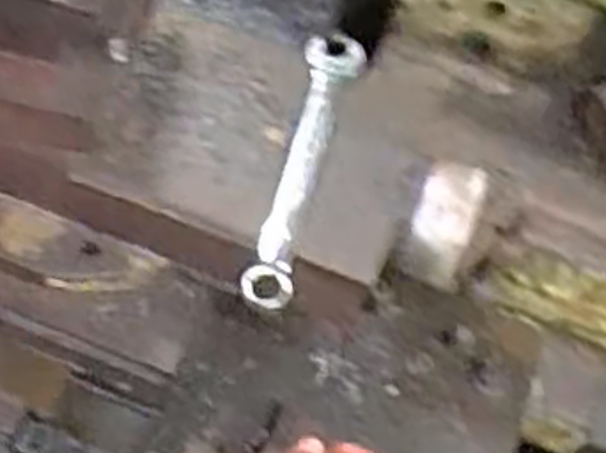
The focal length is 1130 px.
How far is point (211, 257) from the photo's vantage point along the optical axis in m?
0.625

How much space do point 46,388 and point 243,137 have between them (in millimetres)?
188

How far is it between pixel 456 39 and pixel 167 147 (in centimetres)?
24.9

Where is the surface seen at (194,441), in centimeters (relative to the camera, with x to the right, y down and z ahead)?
(-6.3, 12.4, 64.3)

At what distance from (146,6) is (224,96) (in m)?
0.071

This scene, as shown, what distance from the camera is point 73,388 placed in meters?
0.649

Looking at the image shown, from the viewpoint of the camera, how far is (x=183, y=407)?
2.163ft

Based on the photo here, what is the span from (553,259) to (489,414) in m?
0.105

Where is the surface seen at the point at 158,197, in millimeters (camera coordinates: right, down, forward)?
(-77, -16, 597)

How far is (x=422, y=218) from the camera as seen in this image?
614mm

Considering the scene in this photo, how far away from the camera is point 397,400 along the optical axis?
0.699 meters

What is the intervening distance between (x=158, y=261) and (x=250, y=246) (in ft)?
0.199

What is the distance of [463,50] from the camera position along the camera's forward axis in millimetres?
781

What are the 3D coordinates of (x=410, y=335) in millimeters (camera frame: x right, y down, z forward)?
(66, 68, 716)

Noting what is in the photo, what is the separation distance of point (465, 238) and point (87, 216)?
210 millimetres

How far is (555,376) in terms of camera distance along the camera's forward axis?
0.731m

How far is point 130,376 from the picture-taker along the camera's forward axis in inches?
25.50

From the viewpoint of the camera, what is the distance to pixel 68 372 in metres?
0.645
